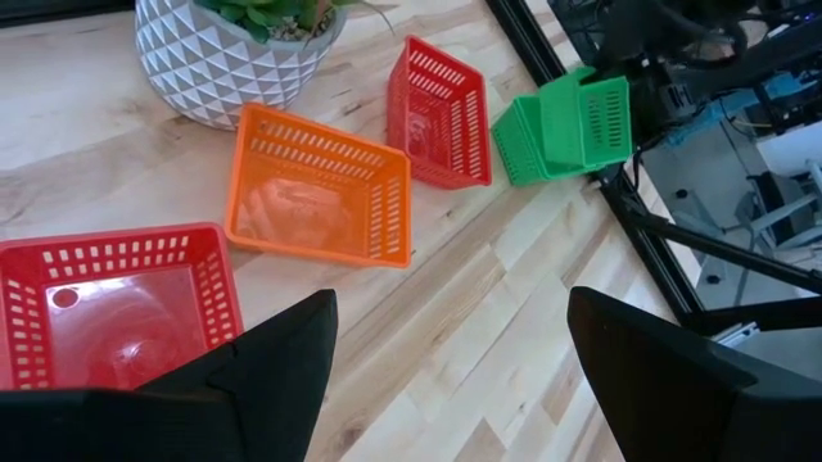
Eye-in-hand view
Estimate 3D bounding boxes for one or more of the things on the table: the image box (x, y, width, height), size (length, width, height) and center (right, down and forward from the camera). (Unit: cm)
orange plastic basket: [226, 104, 185, 163]; [15.2, 11.5, 5.3]; [-8.1, -2.6, 36.7] cm

